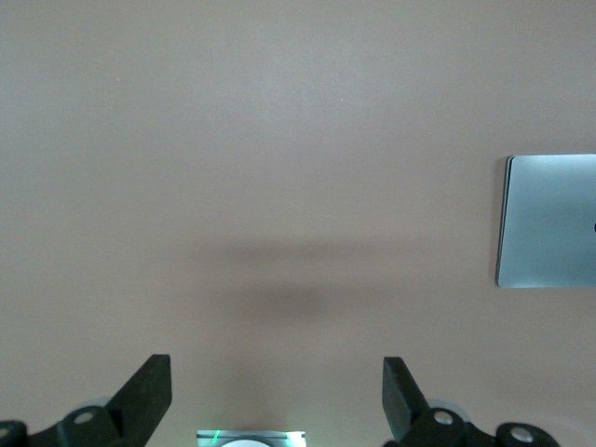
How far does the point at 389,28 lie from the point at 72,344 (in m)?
0.711

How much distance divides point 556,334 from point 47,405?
886 millimetres

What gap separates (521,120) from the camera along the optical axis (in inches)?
20.81

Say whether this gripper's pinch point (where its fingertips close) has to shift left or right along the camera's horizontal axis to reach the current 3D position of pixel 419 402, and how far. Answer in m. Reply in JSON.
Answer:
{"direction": "right", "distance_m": 0.048}

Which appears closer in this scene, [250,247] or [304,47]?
[304,47]

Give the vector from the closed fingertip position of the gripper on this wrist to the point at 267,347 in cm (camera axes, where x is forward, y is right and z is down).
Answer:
(44.1, -4.5, 14.0)

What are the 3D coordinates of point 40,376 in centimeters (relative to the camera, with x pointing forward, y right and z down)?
(62.2, -45.3, 25.9)

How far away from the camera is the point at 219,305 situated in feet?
1.941

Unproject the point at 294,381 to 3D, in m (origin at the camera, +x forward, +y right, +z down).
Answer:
(0.618, -0.011, 0.264)

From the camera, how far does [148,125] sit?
53.6 cm

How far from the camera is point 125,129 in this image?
1.764ft

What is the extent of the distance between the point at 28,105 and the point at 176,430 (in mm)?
585

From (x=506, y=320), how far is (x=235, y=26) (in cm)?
62.1

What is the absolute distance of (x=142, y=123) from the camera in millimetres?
535

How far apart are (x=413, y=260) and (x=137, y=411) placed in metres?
0.509

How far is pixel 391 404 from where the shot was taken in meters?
0.137

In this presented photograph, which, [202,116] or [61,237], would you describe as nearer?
[202,116]

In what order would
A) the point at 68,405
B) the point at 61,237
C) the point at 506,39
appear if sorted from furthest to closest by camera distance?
the point at 68,405 → the point at 61,237 → the point at 506,39

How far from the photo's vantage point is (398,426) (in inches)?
4.99

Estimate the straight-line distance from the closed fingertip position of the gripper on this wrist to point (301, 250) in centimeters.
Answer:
40.8

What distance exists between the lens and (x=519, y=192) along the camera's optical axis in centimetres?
54.4

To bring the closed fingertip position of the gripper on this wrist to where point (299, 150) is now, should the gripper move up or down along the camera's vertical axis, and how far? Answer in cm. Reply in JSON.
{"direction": "up", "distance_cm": 17.8}

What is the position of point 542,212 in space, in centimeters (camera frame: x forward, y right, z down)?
(55.0, 37.1, -2.3)

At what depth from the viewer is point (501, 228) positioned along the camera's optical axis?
1.833 feet

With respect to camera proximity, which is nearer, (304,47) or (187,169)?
(304,47)

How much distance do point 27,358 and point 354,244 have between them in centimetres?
59.1

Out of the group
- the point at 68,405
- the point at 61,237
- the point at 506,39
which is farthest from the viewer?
the point at 68,405
